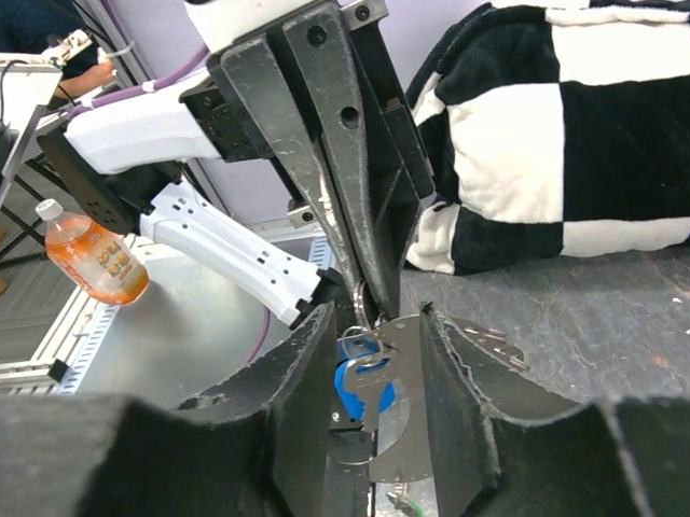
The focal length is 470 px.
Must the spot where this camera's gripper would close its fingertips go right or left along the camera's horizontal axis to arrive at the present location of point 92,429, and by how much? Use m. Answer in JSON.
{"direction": "left", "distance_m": 0.028}

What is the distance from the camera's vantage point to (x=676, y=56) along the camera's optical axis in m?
0.453

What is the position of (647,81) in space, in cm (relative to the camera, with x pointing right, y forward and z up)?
(31.5, 45.8, 18.5)

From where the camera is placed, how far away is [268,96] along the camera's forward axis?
0.188m

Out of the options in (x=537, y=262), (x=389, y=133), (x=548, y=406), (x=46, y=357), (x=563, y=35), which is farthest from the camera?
(x=46, y=357)

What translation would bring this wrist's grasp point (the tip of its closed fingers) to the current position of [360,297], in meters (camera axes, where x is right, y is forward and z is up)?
(-0.004, 0.027, 0.002)

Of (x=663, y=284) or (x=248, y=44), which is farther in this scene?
(x=663, y=284)

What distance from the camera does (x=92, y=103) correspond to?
436mm

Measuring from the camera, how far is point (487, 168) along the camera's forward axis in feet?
1.789

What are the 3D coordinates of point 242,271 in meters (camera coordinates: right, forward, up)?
(-0.109, 0.508, -0.014)

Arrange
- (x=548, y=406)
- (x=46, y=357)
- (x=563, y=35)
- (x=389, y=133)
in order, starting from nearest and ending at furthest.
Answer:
(x=548, y=406) → (x=389, y=133) → (x=563, y=35) → (x=46, y=357)

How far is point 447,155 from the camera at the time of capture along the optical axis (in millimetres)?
594

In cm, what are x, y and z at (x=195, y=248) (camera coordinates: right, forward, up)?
(-15.6, 50.5, 1.1)

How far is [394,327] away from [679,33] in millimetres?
507

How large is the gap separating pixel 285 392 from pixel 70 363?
2.687 ft

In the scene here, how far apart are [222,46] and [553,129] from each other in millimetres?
413

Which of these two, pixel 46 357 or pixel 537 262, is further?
pixel 46 357

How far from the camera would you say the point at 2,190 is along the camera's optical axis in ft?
1.527

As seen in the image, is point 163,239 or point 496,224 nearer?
point 163,239

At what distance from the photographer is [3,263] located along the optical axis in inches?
102.83

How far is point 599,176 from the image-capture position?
1.626ft

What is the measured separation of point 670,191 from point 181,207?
0.529m

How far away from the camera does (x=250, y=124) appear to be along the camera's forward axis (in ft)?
0.693

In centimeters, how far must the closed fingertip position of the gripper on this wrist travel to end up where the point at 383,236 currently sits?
5.5

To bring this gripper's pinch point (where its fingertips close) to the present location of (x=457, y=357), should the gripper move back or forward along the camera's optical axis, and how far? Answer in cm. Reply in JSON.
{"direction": "back", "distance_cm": 5.3}

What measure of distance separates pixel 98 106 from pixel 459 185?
405 mm

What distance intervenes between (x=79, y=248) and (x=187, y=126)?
478 millimetres
